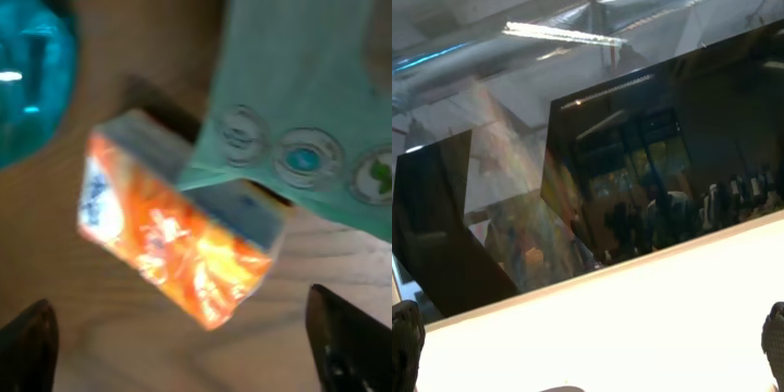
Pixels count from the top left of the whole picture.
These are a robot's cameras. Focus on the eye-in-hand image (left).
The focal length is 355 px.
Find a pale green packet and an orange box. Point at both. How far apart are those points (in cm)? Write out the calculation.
Pale green packet: at (349, 109), depth ≈ 6.6 cm
Orange box: at (180, 227), depth ≈ 11.5 cm
Difference in the image plane ≈ 4.1 cm
Depth difference = 11.5 − 6.6 = 4.9 cm
Total distance = √(difference in the image plane² + depth difference²) = √(4.1² + 4.9²) = 6.4 cm
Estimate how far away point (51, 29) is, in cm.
13.4
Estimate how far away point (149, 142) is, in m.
0.124
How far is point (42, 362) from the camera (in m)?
0.089
